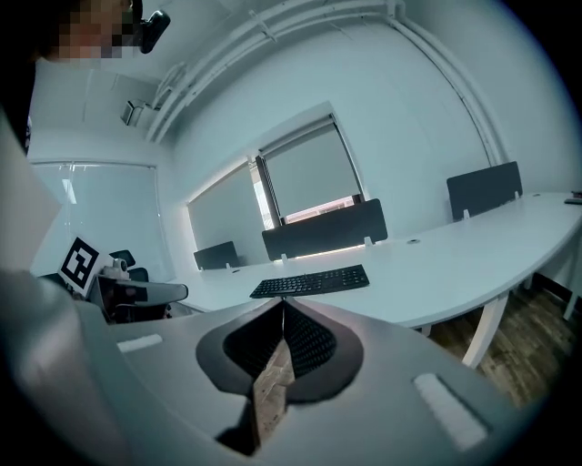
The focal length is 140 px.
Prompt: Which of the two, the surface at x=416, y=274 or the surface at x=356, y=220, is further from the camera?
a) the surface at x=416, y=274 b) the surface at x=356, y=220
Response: b

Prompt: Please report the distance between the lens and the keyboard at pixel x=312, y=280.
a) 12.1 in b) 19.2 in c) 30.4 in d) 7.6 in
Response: b

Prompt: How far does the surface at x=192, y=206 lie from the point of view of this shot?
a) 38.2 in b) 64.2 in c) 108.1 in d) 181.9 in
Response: b

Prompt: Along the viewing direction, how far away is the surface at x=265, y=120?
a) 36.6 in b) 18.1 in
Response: a

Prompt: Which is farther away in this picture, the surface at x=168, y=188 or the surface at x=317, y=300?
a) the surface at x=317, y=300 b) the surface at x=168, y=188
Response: b

